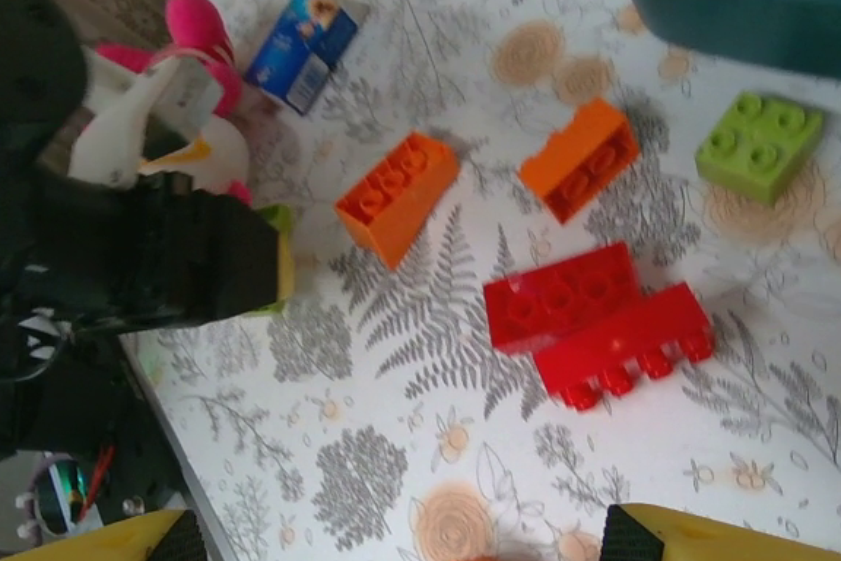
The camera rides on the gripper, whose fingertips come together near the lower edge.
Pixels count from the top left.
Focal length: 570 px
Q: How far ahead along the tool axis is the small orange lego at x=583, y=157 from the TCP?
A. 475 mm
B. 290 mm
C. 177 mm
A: C
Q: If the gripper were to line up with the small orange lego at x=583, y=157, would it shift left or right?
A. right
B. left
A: A
